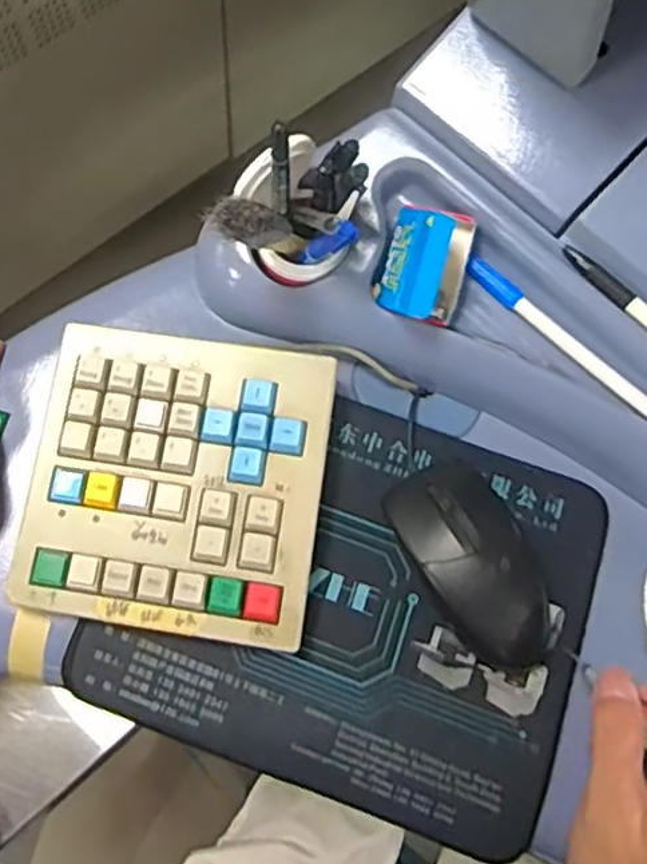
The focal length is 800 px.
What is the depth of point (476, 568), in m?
0.400
